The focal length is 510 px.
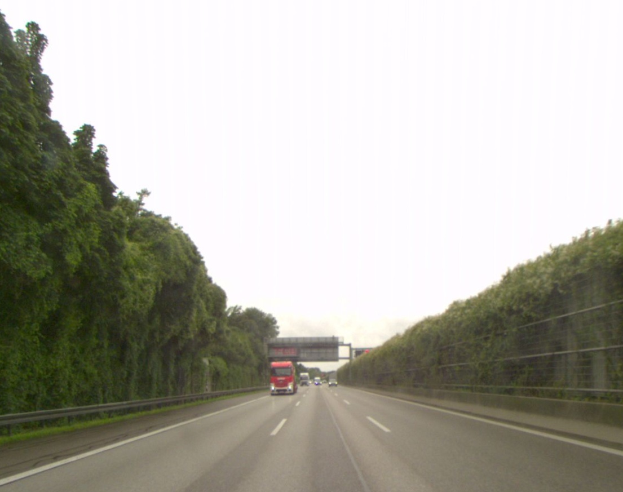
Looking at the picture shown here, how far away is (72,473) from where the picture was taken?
9.06 meters

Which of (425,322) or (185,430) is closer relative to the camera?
(185,430)

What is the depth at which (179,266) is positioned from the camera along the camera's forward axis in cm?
2949

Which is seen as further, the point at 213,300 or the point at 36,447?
the point at 213,300

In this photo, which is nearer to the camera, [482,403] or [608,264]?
[608,264]

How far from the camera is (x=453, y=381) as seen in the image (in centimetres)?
2435

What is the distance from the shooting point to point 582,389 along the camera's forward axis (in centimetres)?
1288

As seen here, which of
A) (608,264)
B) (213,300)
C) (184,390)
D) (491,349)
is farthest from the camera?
(213,300)

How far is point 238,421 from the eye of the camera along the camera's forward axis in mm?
19760

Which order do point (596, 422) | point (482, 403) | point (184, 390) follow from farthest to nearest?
1. point (184, 390)
2. point (482, 403)
3. point (596, 422)

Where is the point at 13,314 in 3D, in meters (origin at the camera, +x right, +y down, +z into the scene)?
(-10.07, 2.34, 17.40)

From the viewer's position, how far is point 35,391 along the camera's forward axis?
63.0ft

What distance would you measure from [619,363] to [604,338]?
1.12 meters

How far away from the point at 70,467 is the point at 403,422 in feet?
36.0

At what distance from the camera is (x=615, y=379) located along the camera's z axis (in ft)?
37.1

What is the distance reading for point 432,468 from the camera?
8.46 meters

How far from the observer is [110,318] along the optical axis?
84.4 ft

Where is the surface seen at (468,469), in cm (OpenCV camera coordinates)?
(275, 382, 824)

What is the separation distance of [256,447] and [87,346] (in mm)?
14718

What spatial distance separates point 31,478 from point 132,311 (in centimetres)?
1751

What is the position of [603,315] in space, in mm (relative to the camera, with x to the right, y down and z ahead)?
(7228, 1745, 12652)

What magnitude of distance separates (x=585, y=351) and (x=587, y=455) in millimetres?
4671

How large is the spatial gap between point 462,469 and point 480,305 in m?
13.0
